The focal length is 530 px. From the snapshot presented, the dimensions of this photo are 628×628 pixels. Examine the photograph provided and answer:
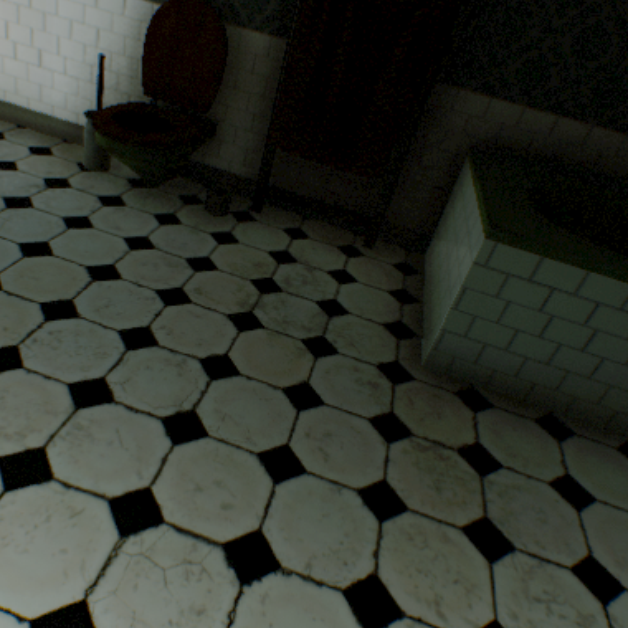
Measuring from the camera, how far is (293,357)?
2.64 meters

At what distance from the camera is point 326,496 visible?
2017 mm

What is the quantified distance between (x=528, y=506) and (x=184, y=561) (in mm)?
1419

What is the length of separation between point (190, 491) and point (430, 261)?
8.03ft

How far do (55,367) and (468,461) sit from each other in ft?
5.97

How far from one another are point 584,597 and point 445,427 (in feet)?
2.65

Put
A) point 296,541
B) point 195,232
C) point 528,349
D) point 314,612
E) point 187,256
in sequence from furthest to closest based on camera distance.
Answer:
point 195,232 > point 187,256 > point 528,349 > point 296,541 > point 314,612

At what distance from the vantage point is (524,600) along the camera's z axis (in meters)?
1.90

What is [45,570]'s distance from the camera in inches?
59.6

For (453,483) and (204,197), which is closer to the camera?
(453,483)

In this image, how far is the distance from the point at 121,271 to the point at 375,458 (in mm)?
1678

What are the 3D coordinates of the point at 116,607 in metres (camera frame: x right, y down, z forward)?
(-0.57, 0.84, 1.50)

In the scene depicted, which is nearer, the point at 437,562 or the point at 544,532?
the point at 437,562

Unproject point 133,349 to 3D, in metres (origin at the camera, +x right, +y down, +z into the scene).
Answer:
(-0.84, 0.16, 2.37)

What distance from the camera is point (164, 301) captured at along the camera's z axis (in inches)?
108

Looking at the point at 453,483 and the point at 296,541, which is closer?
the point at 296,541

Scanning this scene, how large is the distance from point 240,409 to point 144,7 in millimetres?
2983

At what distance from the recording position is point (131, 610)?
150 centimetres

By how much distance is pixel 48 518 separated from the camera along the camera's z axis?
164 centimetres

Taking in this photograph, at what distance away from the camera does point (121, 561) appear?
160cm

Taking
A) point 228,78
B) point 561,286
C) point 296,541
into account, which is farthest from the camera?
point 228,78

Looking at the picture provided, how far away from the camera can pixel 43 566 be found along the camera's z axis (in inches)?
60.0

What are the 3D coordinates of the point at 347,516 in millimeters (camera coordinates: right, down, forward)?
(116, 741, 1973)
